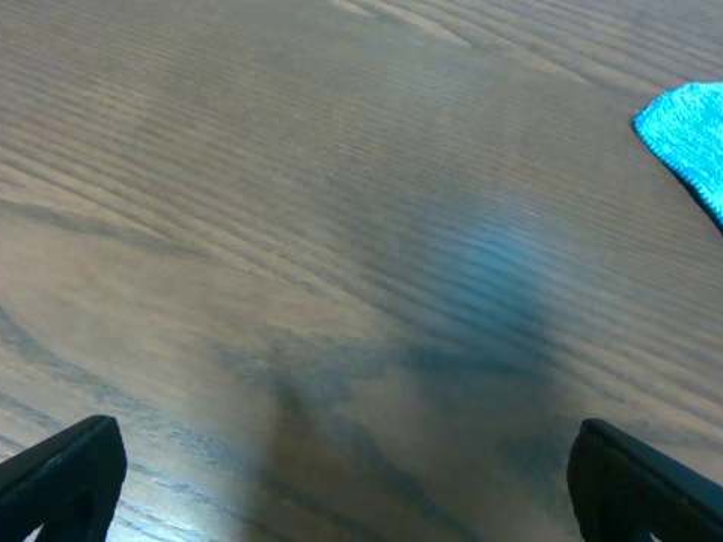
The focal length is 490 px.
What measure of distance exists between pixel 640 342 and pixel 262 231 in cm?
17.5

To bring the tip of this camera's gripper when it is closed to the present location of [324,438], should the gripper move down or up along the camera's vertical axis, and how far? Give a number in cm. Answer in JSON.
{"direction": "down", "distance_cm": 3.0}

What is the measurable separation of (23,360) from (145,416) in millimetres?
55

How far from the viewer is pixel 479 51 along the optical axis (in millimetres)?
289

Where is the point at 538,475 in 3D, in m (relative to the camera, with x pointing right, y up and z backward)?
(0.068, -0.078, -0.189)

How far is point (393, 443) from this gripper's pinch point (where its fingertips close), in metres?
0.101

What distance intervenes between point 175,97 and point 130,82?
0.027 m

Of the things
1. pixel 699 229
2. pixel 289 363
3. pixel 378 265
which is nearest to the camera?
pixel 289 363

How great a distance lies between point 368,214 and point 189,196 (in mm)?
85

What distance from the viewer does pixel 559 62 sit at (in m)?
0.292

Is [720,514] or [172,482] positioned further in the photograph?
[172,482]

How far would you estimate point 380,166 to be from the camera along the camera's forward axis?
245mm

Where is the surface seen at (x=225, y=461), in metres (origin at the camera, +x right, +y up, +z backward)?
(-0.051, -0.071, -0.180)

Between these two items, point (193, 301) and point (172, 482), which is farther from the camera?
point (193, 301)

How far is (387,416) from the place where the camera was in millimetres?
193

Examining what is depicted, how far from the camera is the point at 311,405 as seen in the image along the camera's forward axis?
0.192 m

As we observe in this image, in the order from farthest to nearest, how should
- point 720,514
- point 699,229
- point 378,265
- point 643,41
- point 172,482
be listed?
point 643,41, point 699,229, point 378,265, point 172,482, point 720,514

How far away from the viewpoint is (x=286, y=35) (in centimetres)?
27.9

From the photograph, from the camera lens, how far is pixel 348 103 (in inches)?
10.28

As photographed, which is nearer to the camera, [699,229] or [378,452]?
[378,452]

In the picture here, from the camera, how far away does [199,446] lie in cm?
18.1

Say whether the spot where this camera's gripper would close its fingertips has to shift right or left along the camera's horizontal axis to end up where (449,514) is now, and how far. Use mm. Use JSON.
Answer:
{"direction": "right", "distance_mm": 37}

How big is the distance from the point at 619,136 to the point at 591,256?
8.3 centimetres

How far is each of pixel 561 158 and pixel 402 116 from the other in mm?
86

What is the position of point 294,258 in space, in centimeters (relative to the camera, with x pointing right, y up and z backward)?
(-3.0, 0.6, -21.8)

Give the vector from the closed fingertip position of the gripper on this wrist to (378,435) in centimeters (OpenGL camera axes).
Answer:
(1.1, -3.0, -9.4)

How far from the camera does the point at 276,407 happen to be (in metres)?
0.190
